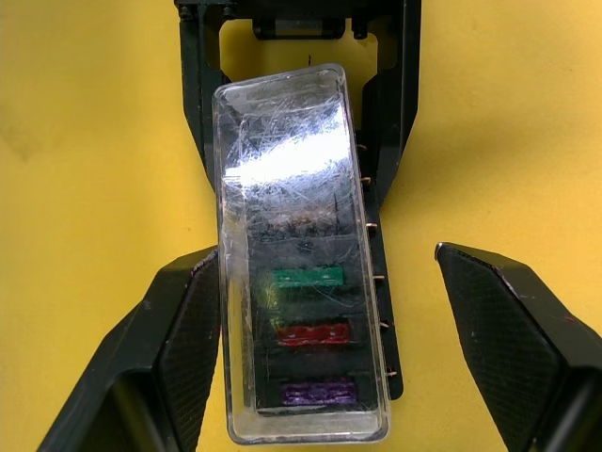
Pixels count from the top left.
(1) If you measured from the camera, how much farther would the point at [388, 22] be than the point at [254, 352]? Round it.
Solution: Around 0.03 meters.
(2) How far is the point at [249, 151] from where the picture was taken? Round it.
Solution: Around 0.11 meters.
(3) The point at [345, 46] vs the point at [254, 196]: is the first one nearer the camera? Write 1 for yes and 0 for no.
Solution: 0
